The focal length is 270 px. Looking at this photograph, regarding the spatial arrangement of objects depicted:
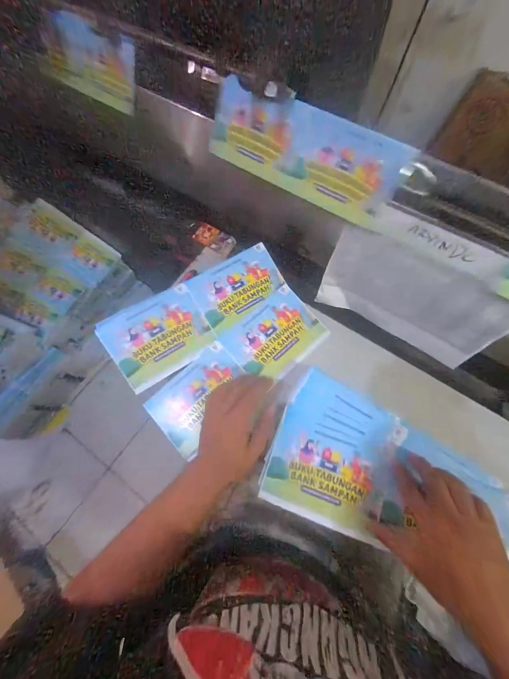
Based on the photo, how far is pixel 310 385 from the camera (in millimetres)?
402

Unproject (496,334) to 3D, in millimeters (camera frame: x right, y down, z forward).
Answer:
(378, -8, 423)

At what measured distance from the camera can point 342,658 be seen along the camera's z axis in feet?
0.947

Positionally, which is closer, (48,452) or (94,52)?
(94,52)

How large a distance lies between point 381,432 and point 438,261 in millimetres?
265

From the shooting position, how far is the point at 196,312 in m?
0.444

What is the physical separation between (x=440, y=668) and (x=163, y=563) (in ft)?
1.040

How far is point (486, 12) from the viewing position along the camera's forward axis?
0.546m

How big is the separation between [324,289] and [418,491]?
349 mm

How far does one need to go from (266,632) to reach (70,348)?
3.198ft

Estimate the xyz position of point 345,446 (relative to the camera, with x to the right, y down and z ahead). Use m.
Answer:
(0.125, 0.147, 0.371)

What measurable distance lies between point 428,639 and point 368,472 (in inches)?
6.84

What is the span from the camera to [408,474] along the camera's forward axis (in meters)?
0.348

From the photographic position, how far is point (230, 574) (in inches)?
14.27

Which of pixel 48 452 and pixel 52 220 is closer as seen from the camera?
pixel 52 220

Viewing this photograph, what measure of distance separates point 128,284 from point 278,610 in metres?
1.010

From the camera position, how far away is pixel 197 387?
0.431 m

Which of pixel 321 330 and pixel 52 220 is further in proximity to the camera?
pixel 52 220

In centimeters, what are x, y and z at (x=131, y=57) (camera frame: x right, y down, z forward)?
(-21.6, -49.5, 47.4)

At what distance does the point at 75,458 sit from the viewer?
1.097 m

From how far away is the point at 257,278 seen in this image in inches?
18.39

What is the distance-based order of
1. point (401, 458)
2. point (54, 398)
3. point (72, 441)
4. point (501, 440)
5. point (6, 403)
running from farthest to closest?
point (72, 441) > point (54, 398) > point (6, 403) > point (501, 440) > point (401, 458)

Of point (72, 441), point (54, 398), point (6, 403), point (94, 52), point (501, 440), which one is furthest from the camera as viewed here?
point (72, 441)
